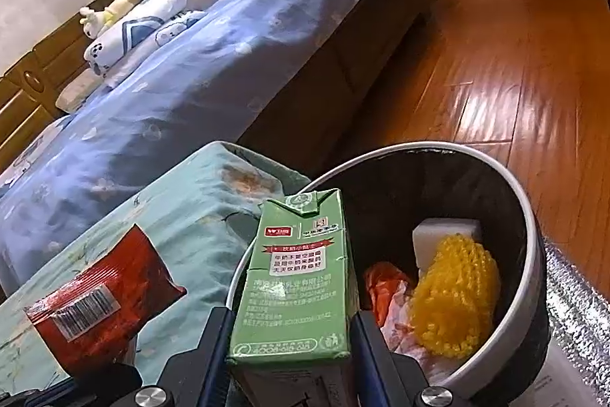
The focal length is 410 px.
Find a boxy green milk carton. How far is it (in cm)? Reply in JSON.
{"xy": [289, 350], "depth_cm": 10.1}
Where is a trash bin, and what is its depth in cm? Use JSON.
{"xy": [393, 187], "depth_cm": 30.8}
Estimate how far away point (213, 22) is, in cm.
97.9
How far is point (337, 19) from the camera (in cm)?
111.1
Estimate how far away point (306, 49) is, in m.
1.018
